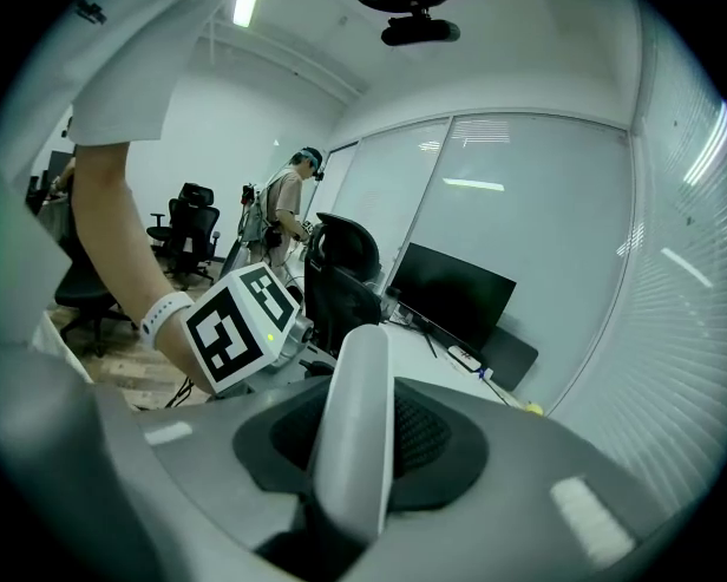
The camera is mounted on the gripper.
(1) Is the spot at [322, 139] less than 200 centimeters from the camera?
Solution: nope
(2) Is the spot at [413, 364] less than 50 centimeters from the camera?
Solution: nope
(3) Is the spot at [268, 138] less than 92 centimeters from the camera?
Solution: nope
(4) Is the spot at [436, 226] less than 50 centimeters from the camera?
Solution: nope
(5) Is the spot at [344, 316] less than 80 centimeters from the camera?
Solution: yep
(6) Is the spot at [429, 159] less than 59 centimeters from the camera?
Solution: nope
